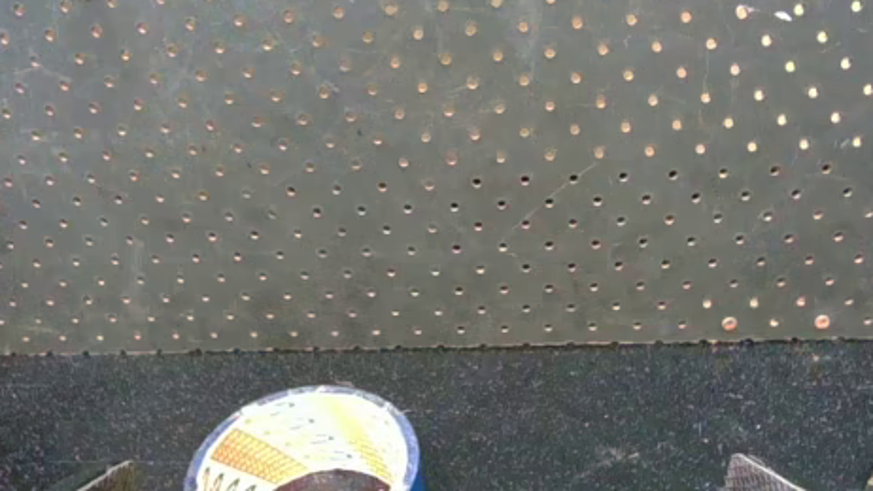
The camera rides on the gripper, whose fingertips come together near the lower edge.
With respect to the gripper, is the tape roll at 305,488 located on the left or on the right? left
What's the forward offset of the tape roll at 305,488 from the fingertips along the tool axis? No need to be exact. around 0.14 m
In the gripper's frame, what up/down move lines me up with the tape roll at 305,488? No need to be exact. down: 0.15 m
